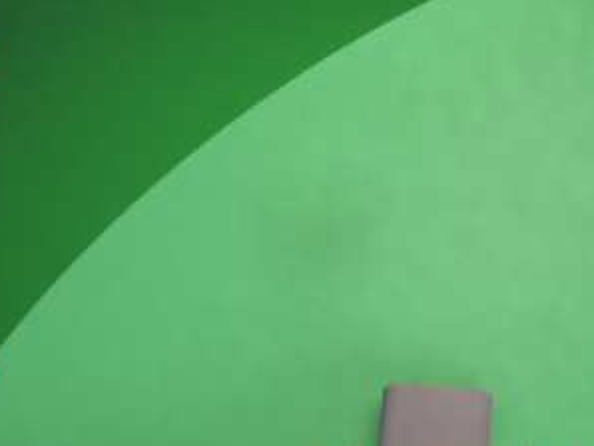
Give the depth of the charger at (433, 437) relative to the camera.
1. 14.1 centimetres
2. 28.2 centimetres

1.

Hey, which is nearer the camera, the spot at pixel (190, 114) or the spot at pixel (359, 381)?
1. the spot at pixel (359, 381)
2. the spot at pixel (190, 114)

1.

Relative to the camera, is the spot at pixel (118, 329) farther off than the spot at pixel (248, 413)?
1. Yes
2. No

1.

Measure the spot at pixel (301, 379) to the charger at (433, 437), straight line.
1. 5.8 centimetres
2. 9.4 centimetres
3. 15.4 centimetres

1.

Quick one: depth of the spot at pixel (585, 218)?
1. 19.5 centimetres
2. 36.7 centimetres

1.

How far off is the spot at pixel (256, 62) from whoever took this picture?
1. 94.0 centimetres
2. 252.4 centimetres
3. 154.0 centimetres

3.

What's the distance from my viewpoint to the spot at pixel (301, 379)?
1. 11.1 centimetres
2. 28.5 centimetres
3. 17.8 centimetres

3.

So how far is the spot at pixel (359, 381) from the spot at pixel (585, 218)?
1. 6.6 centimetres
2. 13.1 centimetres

2.

